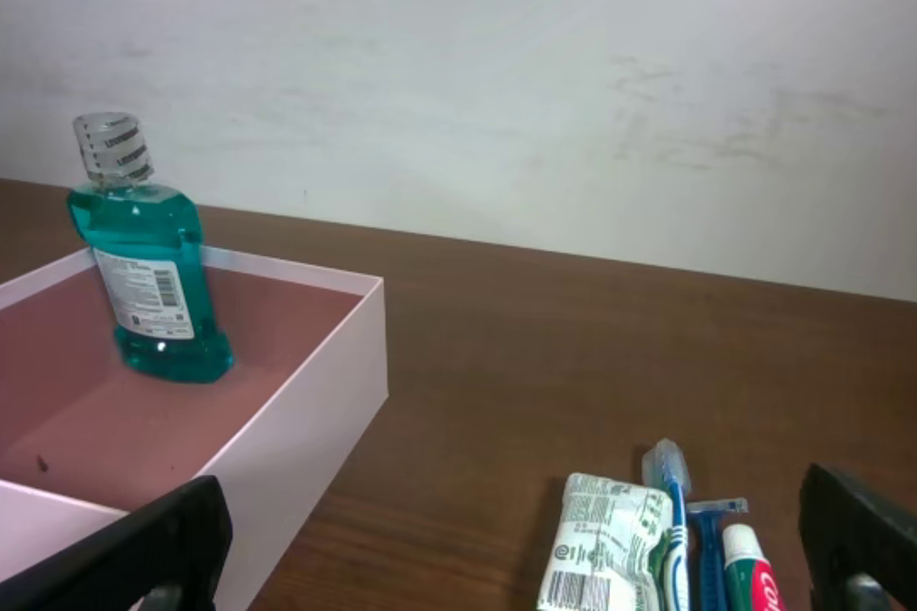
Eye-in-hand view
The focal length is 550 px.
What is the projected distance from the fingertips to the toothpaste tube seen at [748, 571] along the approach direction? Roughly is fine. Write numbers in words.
Eleven centimetres
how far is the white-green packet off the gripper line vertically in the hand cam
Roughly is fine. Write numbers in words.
Down thirteen centimetres
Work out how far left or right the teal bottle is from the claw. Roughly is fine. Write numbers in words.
Left twenty-one centimetres
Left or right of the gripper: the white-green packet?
Right
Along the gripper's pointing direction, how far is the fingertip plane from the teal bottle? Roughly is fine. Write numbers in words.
Twenty-three centimetres
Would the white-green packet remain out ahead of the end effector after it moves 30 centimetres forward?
No
